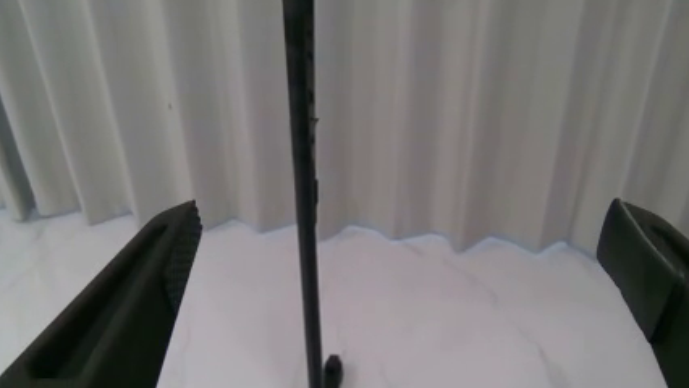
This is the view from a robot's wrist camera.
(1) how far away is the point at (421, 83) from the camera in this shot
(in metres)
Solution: 1.367
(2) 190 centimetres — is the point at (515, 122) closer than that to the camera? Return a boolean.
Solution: true
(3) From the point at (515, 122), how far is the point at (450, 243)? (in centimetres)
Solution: 38.5
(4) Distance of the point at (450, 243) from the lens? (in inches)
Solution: 59.7
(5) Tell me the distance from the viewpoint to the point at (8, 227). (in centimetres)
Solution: 159.3
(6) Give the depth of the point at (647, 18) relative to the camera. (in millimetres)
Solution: 1209
